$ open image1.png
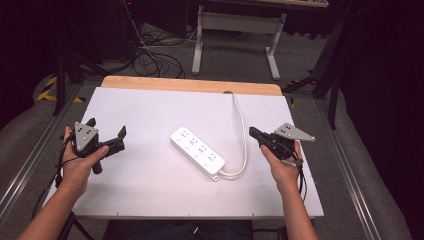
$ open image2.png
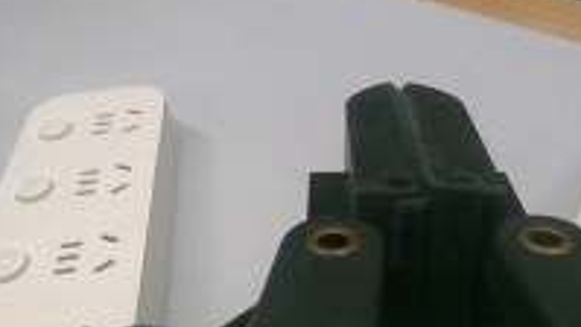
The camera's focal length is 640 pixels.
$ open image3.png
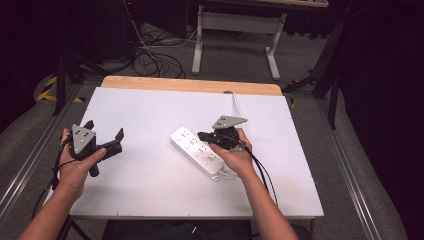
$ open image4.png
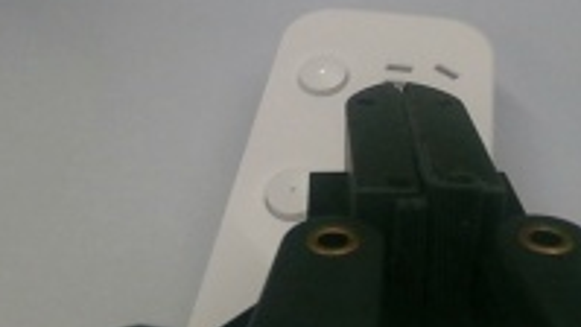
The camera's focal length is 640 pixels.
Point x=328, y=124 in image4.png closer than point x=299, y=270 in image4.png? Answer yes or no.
No.
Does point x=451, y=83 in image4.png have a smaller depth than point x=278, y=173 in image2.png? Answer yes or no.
Yes.
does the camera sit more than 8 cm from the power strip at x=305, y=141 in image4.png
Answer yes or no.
Yes.
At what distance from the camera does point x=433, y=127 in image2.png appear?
9.2 cm.
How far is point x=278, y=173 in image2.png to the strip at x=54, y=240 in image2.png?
11.0 cm.
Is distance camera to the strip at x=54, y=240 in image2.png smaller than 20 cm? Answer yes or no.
No.
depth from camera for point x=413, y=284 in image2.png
8.0 cm.
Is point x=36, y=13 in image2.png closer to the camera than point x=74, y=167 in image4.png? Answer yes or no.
No.
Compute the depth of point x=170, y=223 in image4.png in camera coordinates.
20.5 cm.
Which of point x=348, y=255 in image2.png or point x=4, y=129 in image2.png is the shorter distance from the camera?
Point x=348, y=255 in image2.png.
